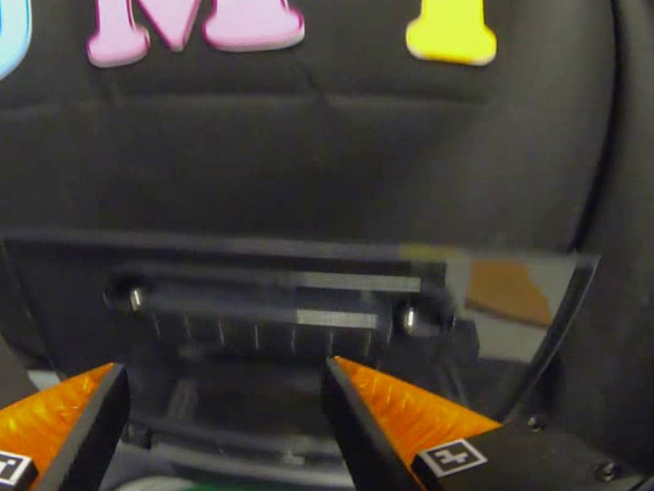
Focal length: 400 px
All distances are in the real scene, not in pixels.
Prompt: Next, the distance between the spot at (525, 160) and the spot at (88, 128). A rough figure will do. Say it as you would aloud.
Response: Eighty centimetres

Prompt: Depth to the spot at (89, 3), please. A rough figure will do. Say it as you would aloud.
Response: Forty-four centimetres

Prompt: Please report the distance between the lens and the spot at (547, 99). A rough figure will do. Say it as you would aloud.
Response: Sixty-one centimetres

Prompt: How much depth separates the spot at (88, 128) from the spot at (525, 160)? A rough figure will do. Say it as you would aloud.
Response: Eleven centimetres

Prompt: What's the depth of the spot at (270, 87) in this frame? A rough figure will do. Say it as you would aloud.
Response: Fifty-six centimetres

